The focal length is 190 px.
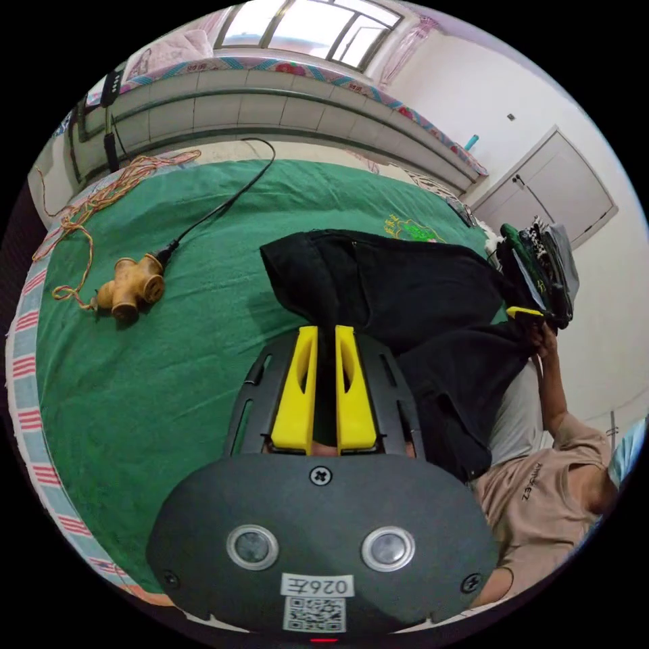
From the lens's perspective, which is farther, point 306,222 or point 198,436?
point 306,222

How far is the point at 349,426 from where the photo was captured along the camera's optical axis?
66 mm

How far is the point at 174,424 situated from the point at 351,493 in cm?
18.6

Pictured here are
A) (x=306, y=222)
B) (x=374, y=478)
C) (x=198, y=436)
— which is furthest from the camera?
(x=306, y=222)

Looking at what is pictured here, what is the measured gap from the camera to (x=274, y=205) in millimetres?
274

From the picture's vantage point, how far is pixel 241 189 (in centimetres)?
24.3

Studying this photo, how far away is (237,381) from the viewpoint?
172 mm

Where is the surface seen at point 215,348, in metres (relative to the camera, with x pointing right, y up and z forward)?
(-0.114, -0.018, 0.174)

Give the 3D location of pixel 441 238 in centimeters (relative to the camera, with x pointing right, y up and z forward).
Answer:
(31.8, 25.4, 43.9)

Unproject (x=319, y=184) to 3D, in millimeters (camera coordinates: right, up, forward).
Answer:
(-15, 293, 318)

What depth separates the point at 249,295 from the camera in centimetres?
20.6

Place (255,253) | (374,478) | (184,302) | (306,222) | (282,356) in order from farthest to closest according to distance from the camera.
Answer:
(306,222)
(255,253)
(184,302)
(282,356)
(374,478)

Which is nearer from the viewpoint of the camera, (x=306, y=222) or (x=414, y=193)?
(x=306, y=222)

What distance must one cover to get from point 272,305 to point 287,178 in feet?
0.894

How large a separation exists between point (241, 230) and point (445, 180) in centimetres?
208.0

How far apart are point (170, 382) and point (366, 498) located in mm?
198

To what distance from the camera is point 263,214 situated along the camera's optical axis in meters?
0.264

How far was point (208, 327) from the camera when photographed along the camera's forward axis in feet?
0.586

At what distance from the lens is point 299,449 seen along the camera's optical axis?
0.200ft

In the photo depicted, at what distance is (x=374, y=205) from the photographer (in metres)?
0.368

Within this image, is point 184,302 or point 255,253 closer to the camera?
point 184,302

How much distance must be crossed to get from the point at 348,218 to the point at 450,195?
0.939m

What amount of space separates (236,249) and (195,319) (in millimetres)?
106
